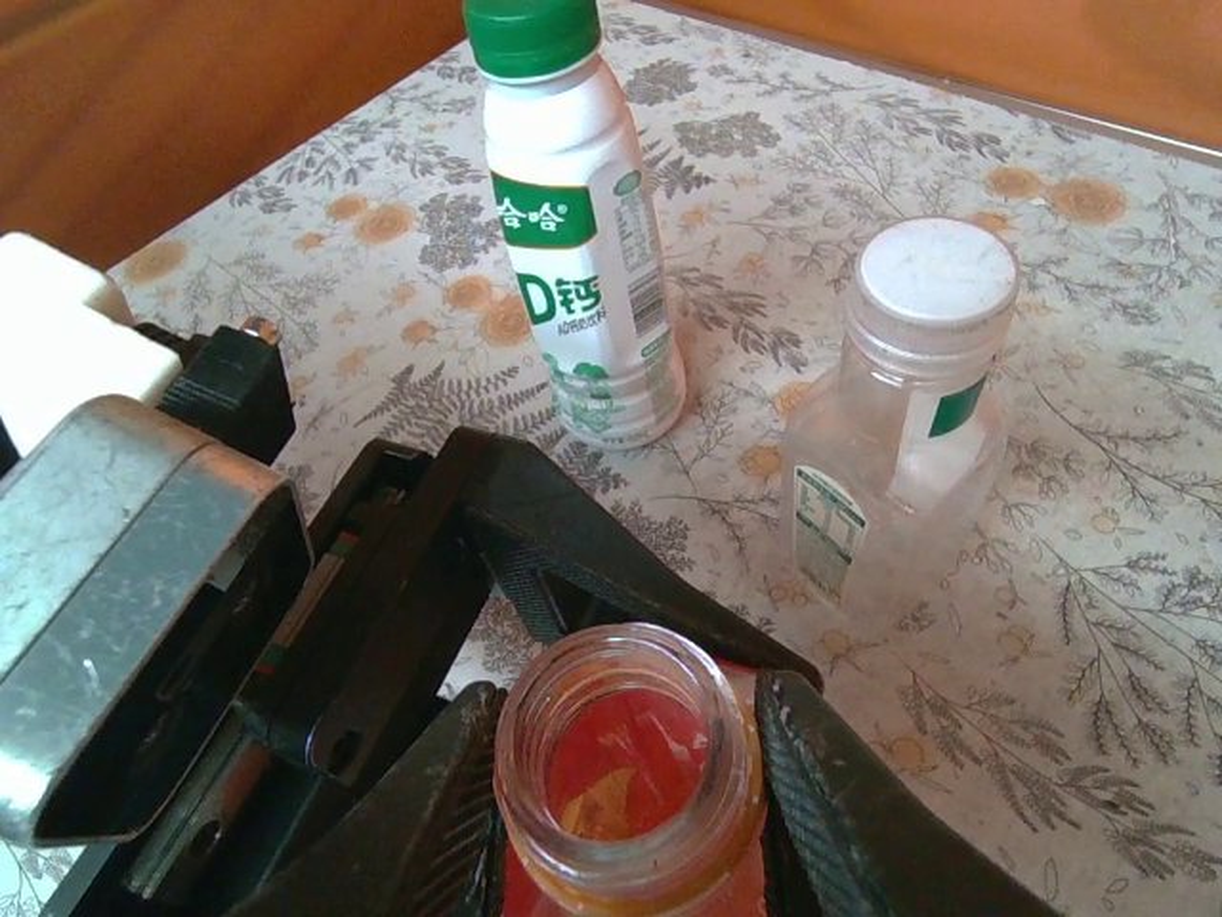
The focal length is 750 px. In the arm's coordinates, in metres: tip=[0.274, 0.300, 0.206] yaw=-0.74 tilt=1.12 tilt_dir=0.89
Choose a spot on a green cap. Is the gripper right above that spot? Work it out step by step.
Green cap: at (524, 39)
Spot straight below the gripper: (629, 714)
Error right in the image ~ -0.026 m
Error up in the image ~ 0.198 m
Image right, in the arm's axes = (cos(yaw), sin(yaw)) = (cos(-0.74), sin(-0.74)) = (0.738, -0.674)
Image up, in the arm's axes = (-sin(yaw), cos(yaw)) = (0.674, 0.738)
Move = error right * image right + error up * image up = -0.026 * (0.738, -0.674) + 0.198 * (0.674, 0.738) = (0.114, 0.164) m
Target = tip + move = (0.274, 0.300) + (0.114, 0.164) = (0.388, 0.464) m
Distance to move = sqrt(0.114**2 + 0.164**2) = 0.200 m
Lined up (within 0.02 m)? 0.200 >= 0.02, so no
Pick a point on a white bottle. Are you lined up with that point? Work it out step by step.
White bottle: at (579, 220)
Spot straight below the gripper: (629, 714)
Error right in the image ~ -0.021 m
Error up in the image ~ 0.189 m
Image right, in the arm's axes = (cos(yaw), sin(yaw)) = (cos(-0.74), sin(-0.74)) = (0.738, -0.674)
Image up, in the arm's axes = (-sin(yaw), cos(yaw)) = (0.674, 0.738)
Move = error right * image right + error up * image up = -0.021 * (0.738, -0.674) + 0.189 * (0.674, 0.738) = (0.112, 0.154) m
Target = tip + move = (0.274, 0.300) + (0.112, 0.154) = (0.386, 0.454) m
Distance to move = sqrt(0.112**2 + 0.154**2) = 0.190 m
Lined up (within 0.02 m)? 0.190 >= 0.02, so no
